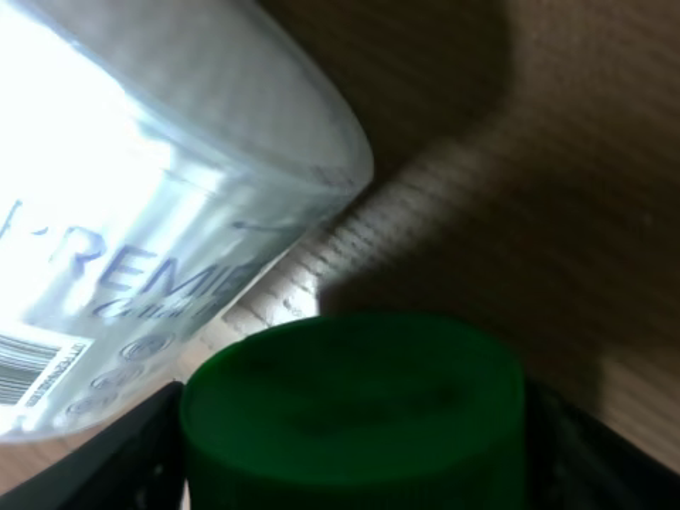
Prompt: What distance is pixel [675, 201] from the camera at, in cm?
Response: Approximately 9.6 cm.

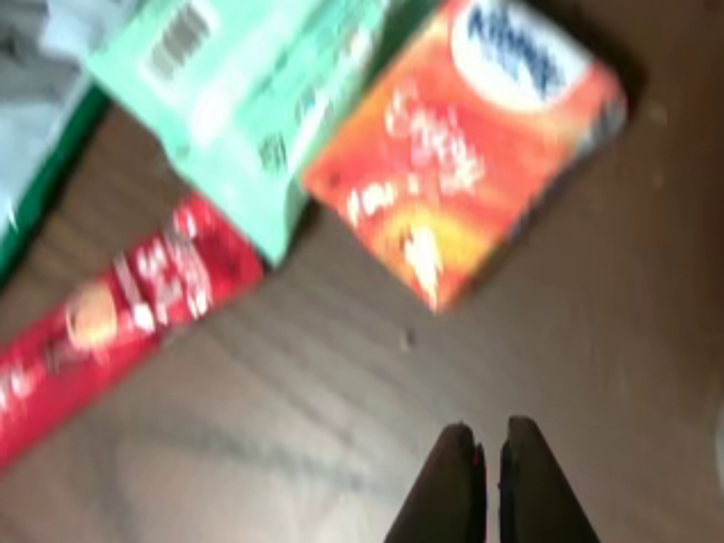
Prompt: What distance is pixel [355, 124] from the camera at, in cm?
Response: Approximately 19.3 cm.

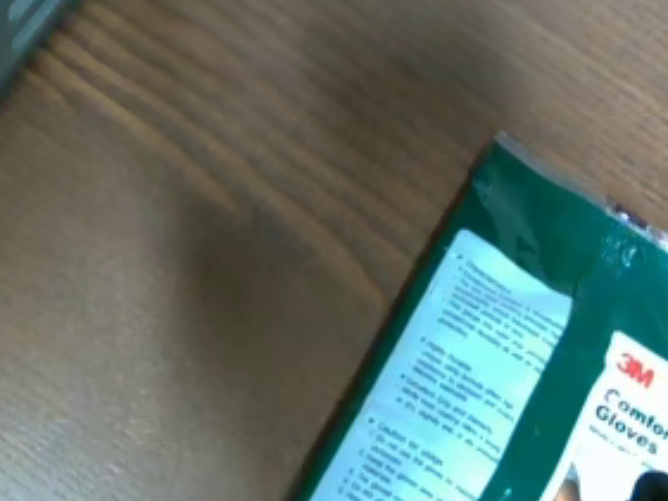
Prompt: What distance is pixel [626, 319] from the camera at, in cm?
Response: Approximately 29.9 cm.

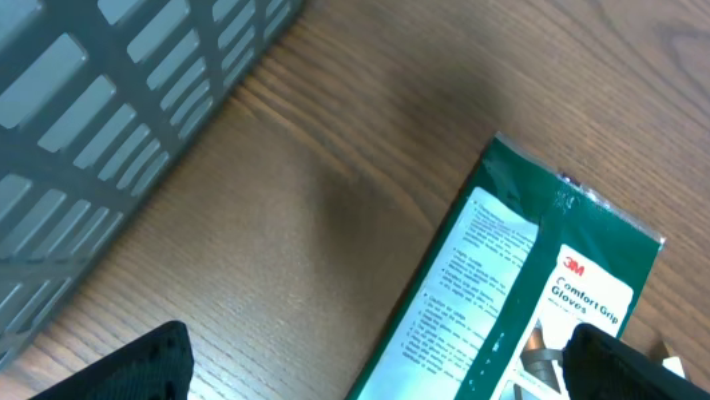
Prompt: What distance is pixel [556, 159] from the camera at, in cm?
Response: Approximately 30.9 cm.

